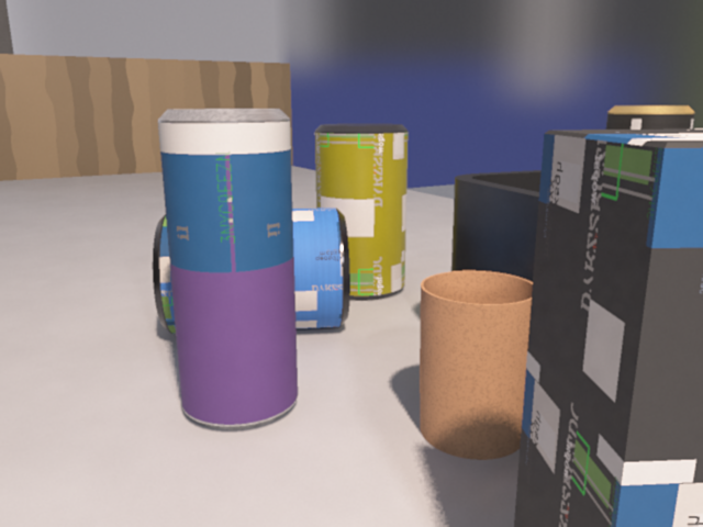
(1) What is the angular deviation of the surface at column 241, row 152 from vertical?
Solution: 0 degrees
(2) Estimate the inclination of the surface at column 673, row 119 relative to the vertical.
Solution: 0 degrees
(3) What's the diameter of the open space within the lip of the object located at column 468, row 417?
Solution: 4.5 cm
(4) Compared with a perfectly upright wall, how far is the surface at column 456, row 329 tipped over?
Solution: 1 degree
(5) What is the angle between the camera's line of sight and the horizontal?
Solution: 15 degrees
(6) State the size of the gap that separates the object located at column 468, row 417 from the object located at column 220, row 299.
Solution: 5.6 cm
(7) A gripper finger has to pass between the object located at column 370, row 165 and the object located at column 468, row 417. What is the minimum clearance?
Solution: 15.4 cm
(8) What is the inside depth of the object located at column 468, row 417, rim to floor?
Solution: 5.6 cm
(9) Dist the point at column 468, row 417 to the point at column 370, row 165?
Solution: 21.2 cm
